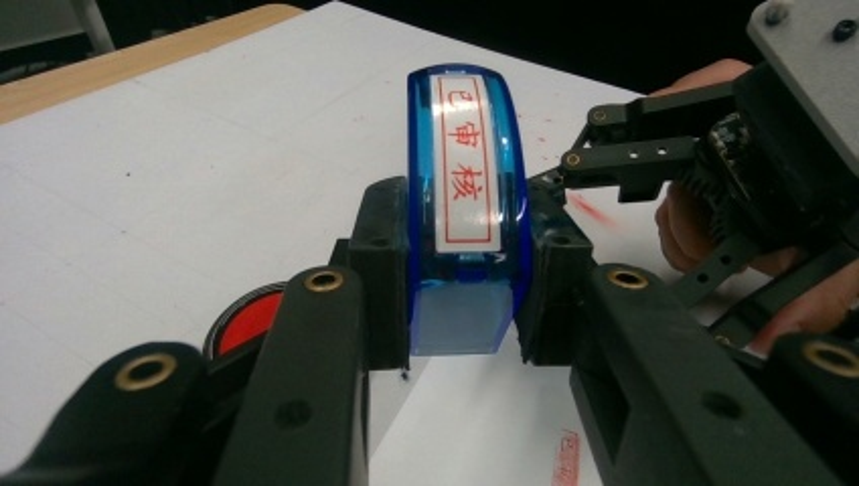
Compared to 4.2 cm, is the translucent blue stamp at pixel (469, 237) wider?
no
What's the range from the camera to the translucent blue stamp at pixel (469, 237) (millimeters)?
approximately 89 mm
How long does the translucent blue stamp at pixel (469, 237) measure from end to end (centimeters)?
approximately 6.9 cm
